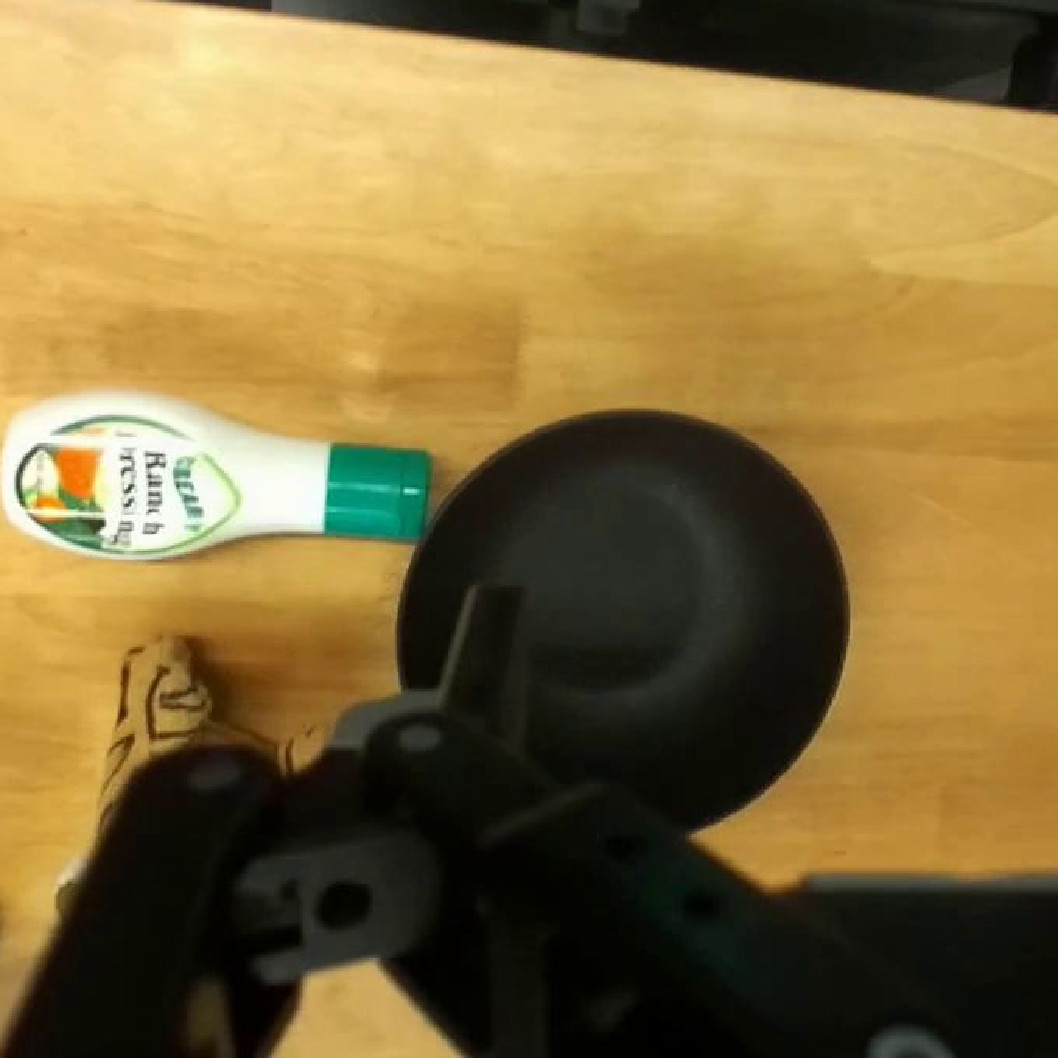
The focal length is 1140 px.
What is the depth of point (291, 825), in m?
0.110
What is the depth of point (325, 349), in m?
0.445
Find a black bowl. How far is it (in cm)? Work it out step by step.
Pixel: (634, 515)
Edges: (453, 491), (826, 710)
Size in pixels = sqrt((826 - 453)^2 + (710 - 491)^2) = 433 px
Physical size: about 16.6 cm
Distance = focal length * physical size / size in pixels = 1140 * 16.6 / 433 = 43.7 cm
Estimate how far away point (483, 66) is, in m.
0.437
